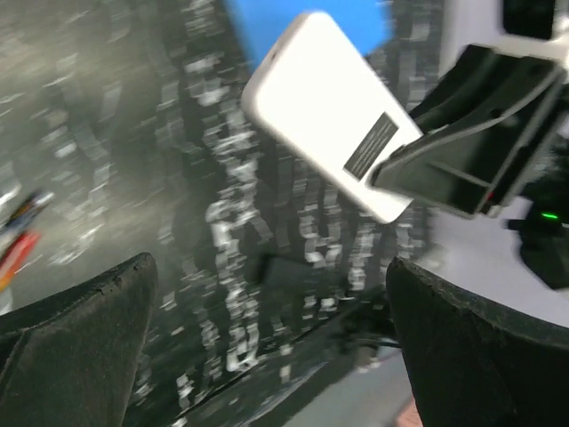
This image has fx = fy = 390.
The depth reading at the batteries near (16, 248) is 25.4 cm.
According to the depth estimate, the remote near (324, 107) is 18.2 cm from the camera.
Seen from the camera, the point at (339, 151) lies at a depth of 19.6 cm.
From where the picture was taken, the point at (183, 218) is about 35.3 cm away.
